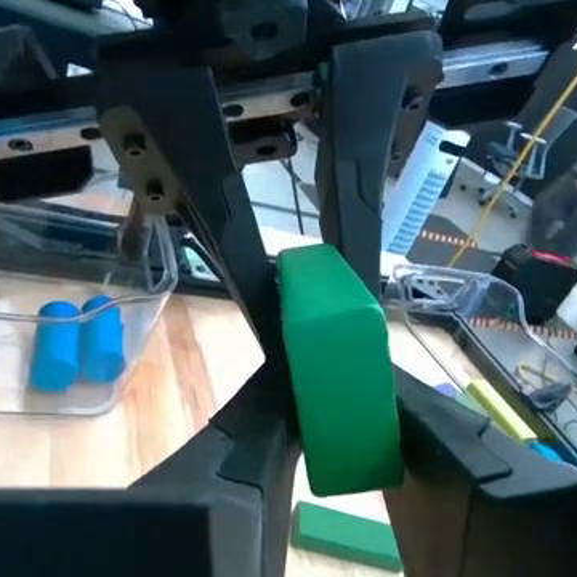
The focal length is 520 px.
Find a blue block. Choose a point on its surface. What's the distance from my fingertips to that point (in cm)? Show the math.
Where the fingertips would meet: pixel (334, 379), depth ≈ 10.9 cm
Blue block: pixel (103, 359), depth ≈ 35.0 cm
Forward = object depth - fingertip depth = 35.0 - 10.9 = 24.1 cm
Right of the fingertips ≈ -13.2 cm
Down from the fingertips ≈ 2.8 cm
Distance = sqrt(forward^2 + right^2 + down^2) = sqrt(24.1^2 + (-13.2)^2 + 2.8^2) = 27.6 cm
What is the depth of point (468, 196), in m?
4.386
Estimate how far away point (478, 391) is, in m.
0.515
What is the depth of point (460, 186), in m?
4.459
